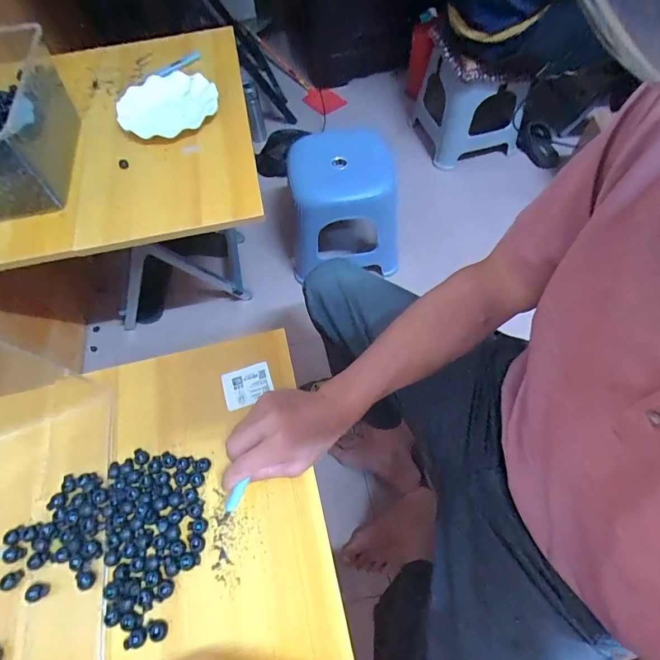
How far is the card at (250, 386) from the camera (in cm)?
46.8
